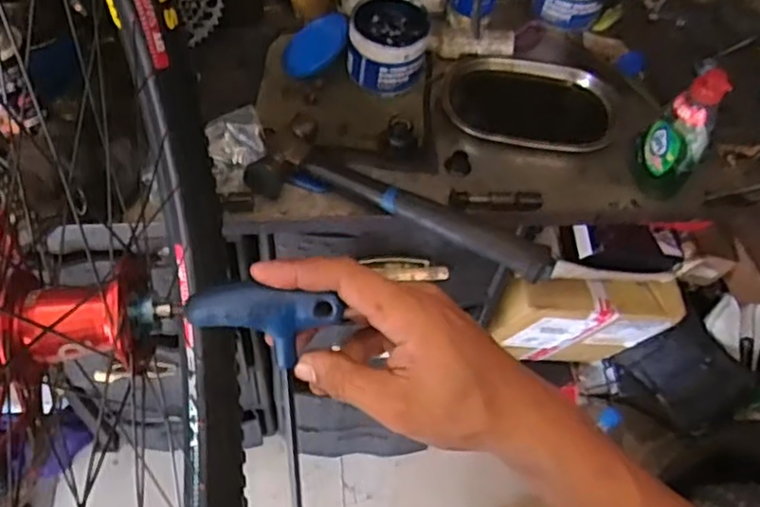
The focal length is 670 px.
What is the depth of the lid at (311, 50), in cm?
90.1
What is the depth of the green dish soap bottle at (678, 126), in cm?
73.5
